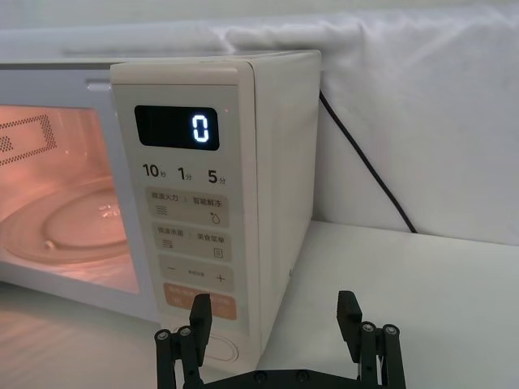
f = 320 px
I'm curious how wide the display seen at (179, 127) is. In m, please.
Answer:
About 0.023 m
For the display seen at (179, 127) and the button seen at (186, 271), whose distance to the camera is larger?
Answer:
The button
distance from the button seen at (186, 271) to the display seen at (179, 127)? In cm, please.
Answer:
About 10.3 cm
